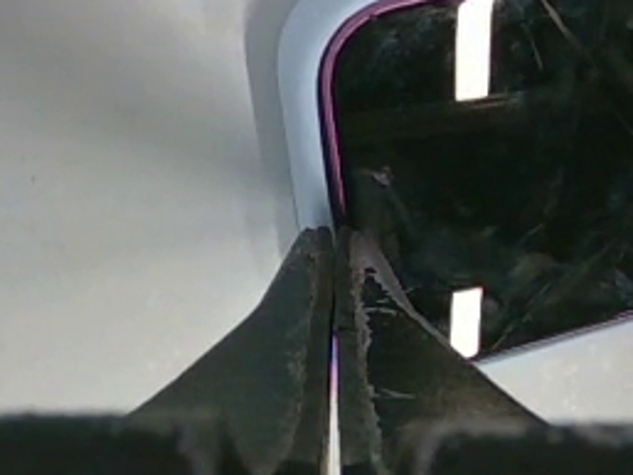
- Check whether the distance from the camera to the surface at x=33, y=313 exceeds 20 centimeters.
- No.
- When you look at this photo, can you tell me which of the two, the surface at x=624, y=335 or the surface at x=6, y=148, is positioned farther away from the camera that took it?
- The surface at x=624, y=335.
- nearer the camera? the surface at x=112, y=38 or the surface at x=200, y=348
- The surface at x=112, y=38.
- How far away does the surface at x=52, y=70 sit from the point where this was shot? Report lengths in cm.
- 13.4 centimeters.
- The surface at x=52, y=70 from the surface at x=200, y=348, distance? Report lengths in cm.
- 5.5 centimeters.
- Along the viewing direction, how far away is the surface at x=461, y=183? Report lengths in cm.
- 14.7 centimeters.
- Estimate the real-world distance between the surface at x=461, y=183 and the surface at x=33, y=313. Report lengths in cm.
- 7.0 centimeters.
